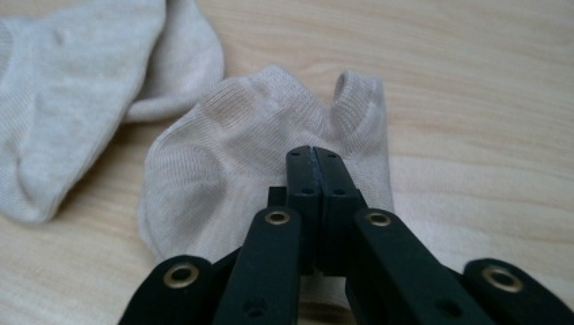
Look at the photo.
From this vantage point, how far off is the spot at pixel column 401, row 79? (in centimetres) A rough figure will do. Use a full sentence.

The distance from the camera to the spot at pixel column 401, row 79 is 15 cm.

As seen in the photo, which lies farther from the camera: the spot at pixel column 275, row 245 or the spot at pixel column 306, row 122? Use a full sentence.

Between the spot at pixel column 275, row 245 and the spot at pixel column 306, row 122, the one lying at greater depth is the spot at pixel column 306, row 122.

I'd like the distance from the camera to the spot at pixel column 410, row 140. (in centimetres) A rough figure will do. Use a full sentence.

The camera sees the spot at pixel column 410, row 140 at a depth of 13 cm.

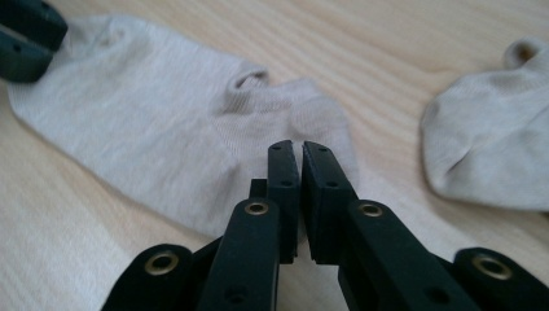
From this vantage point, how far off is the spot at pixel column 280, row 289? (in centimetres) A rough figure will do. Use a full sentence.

The distance from the camera to the spot at pixel column 280, row 289 is 10 cm.

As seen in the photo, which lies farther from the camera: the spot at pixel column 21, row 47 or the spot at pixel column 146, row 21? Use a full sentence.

Between the spot at pixel column 21, row 47 and the spot at pixel column 146, row 21, the one lying at greater depth is the spot at pixel column 146, row 21.

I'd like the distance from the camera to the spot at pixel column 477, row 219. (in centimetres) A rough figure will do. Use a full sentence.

The camera sees the spot at pixel column 477, row 219 at a depth of 11 cm.

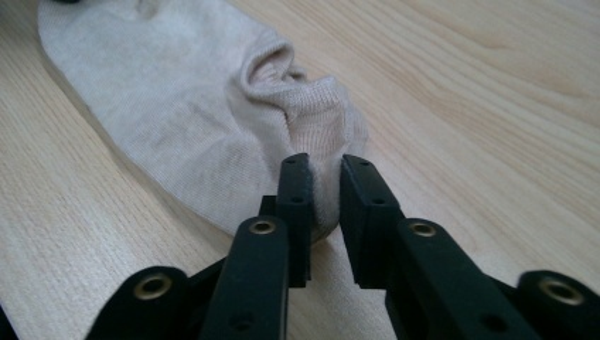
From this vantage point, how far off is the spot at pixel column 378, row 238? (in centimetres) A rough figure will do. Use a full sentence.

The distance from the camera to the spot at pixel column 378, row 238 is 7 cm.

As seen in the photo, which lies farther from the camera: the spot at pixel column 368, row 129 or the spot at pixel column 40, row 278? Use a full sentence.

Between the spot at pixel column 368, row 129 and the spot at pixel column 40, row 278, the one lying at greater depth is the spot at pixel column 368, row 129.

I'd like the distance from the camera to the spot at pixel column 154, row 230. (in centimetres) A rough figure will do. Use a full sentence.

The camera sees the spot at pixel column 154, row 230 at a depth of 11 cm.

